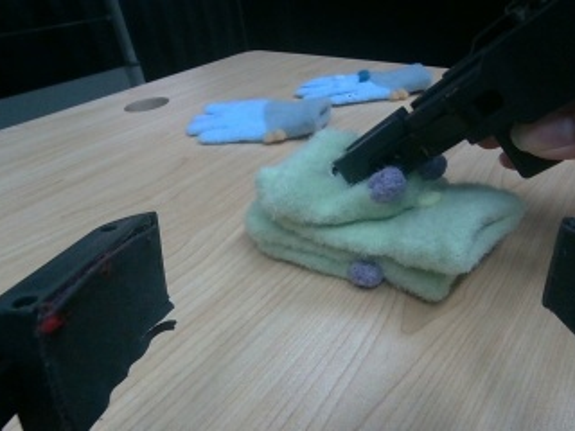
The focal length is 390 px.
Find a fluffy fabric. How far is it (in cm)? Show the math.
Location: (412, 239)
Edges: (257, 177), (487, 252)
Span in the image = √((487 - 257)² + (252 - 177)²) = 242 px
Real span ≈ 10.8 cm
Depth = focal length × real span / span in the image = 390 × 10.8 / 242 = 17.4 cm
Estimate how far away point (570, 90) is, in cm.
11.9
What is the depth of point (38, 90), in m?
1.38
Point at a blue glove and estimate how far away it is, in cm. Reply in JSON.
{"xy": [256, 121], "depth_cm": 33.7}
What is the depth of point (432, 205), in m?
0.17
